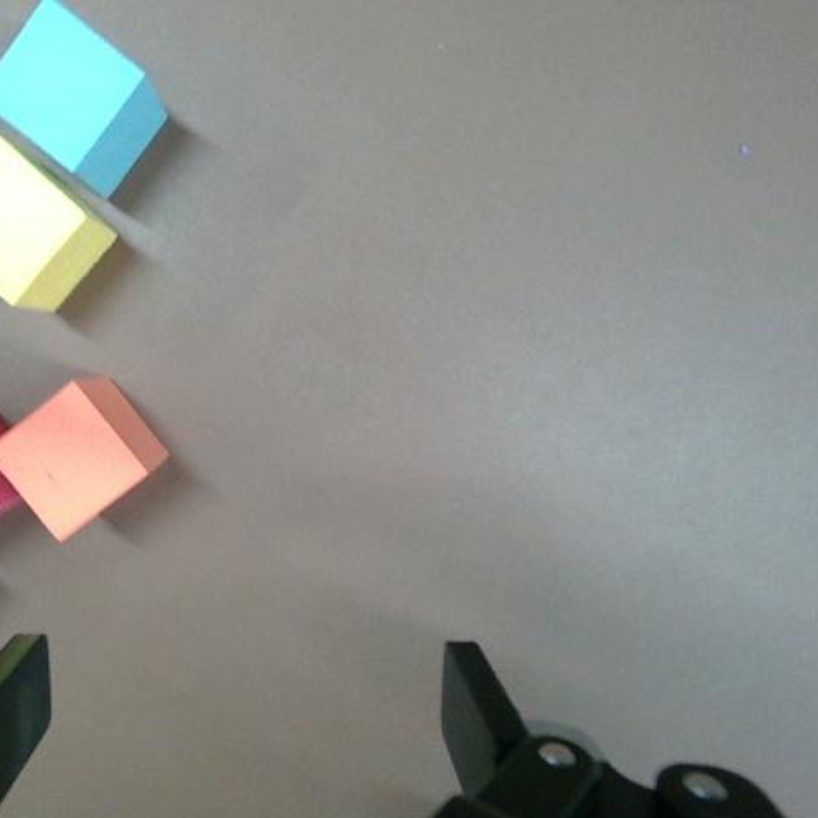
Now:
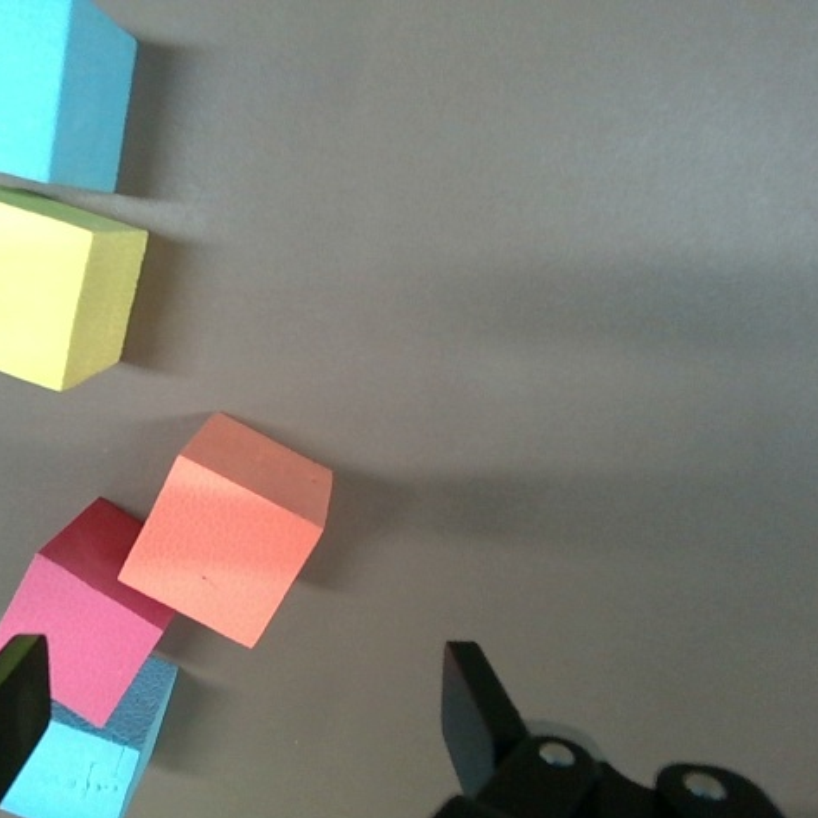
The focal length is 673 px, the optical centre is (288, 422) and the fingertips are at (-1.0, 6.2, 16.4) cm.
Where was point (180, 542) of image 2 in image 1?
[44, 441]
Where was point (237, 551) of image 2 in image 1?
[81, 464]
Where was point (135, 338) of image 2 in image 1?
[74, 301]
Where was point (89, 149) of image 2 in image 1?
[105, 165]
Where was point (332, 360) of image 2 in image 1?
[202, 375]
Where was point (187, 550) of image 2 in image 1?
[46, 450]
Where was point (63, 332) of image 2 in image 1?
[34, 269]
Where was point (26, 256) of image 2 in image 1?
[34, 209]
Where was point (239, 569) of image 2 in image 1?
[77, 478]
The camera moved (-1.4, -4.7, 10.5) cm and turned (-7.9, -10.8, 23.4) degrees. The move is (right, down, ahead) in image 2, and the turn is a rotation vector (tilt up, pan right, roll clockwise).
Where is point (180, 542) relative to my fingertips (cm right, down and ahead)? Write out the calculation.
In image 1: (44, 441)
Lens distortion: small
Corrected for the turn = (44, 441) rotated by (7.9, 10.8, -23.4) degrees = (185, 418)
Disparity in y = 418 - 542 = -124 px
Pixels from centre = 418 - 422 = -4 px
Depth = (focal length · move down - pixels from centre · move ahead) / disparity = (673 · (-4.7) - (-4) · 10.5) / (-124) = (-3163.1 - (-42)) / (-124) = -3121.1 / (-124) = 25.2 cm
Right of the camera = (x - centre x) · depth / focal length = (180 - 288) · 25.2 / 673 = -4.0 cm
Down from the camera = (y - centre y) · depth / focal length = (542 - 422) · 25.2 / 673 = 4.5 cm
Offset = (right, down, depth) - fingertips = (-4.0, 4.5, 25.2) - (-1.0, 6.2, 16.4) = (-3.0, -1.7, 8.8) cm
Is that point where the fingertips would close? no
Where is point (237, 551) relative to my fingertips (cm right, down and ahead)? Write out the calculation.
In image 1: (81, 464)
Lens distortion: small
Corrected for the turn = (81, 464) rotated by (7.9, 10.8, -23.4) degrees = (225, 424)
Disparity in y = 424 - 551 = -127 px
Pixels from centre = 424 - 422 = 2 px
Depth = (focal length · move down - pixels from centre · move ahead) / disparity = (673 · (-4.7) - 2 · 10.5) / (-127) = (-3163.1 - 21) / (-127) = -3184.1 / (-127) = 25.1 cm
Right of the camera = (x - centre x) · depth / focal length = (237 - 288) · 25.1 / 673 = -1.9 cm
Down from the camera = (y - centre y) · depth / focal length = (551 - 422) · 25.1 / 673 = 4.8 cm
Offset = (right, down, depth) - fingertips = (-1.9, 4.8, 25.1) - (-1.0, 6.2, 16.4) = (-0.9, -1.4, 8.7) cm
Is that point where the fingertips would close? no
